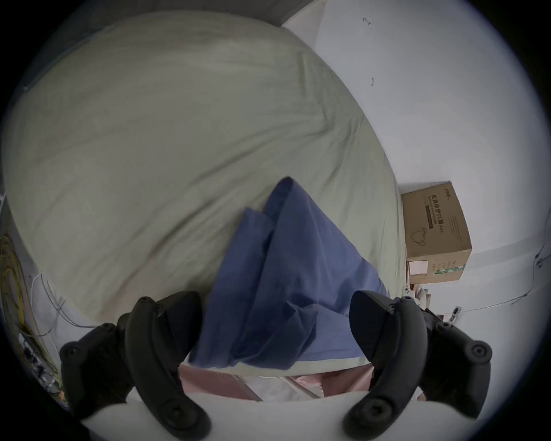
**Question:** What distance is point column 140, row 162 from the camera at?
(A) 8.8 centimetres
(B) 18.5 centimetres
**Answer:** (A)

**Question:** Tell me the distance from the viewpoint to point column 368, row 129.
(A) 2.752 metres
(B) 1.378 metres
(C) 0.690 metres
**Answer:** (C)

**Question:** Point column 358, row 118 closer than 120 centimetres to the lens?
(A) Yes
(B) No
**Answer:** (A)

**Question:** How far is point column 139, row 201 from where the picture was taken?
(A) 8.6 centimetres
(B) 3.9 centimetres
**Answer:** (A)

